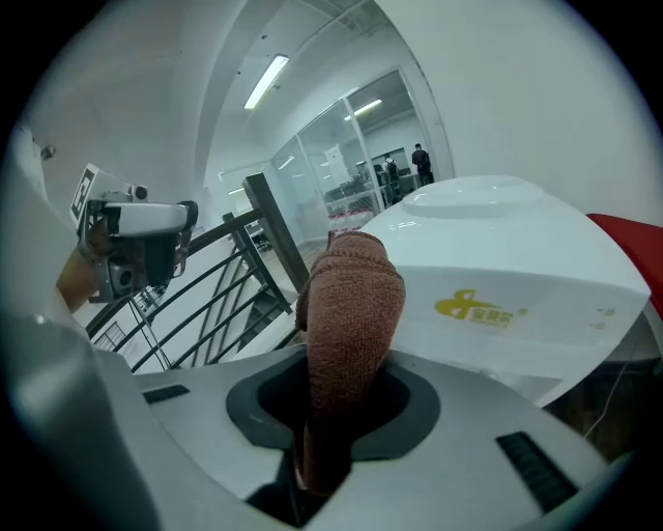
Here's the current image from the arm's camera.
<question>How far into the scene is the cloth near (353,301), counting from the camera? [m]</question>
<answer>The depth is 0.07 m.</answer>
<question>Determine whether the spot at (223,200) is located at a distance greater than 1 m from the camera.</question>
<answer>Yes.</answer>
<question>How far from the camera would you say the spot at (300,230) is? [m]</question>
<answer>4.35 m.</answer>
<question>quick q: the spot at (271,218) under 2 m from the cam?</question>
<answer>Yes.</answer>
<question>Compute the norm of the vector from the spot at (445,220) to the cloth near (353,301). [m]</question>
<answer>approx 0.13 m</answer>
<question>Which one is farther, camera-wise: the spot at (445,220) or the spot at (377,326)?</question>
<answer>That would be the spot at (445,220).</answer>
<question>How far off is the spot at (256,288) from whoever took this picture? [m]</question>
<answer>Around 2.39 m.</answer>
